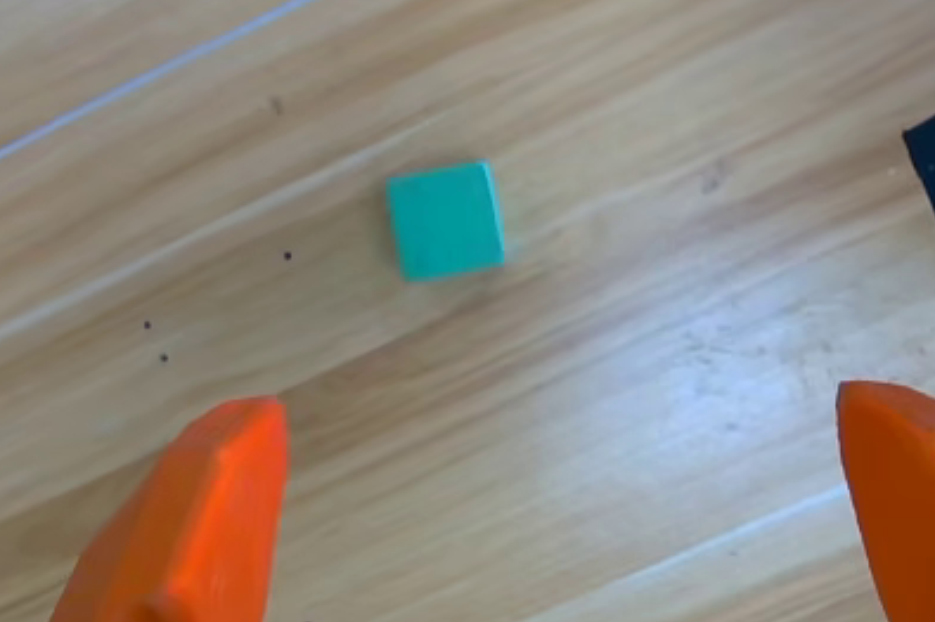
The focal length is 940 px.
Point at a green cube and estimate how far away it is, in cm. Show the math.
Pixel: (443, 223)
Opposite edges: (391, 232), (500, 211)
Span in the image = √((500 - 391)² + (232 - 211)²) = 111 px
Actual span ≈ 4.2 cm
Depth = focal length × actual span / span in the image = 940 × 4.2 / 111 = 35.6 cm
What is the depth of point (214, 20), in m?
0.383
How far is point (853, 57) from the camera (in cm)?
38.0
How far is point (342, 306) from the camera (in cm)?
40.0
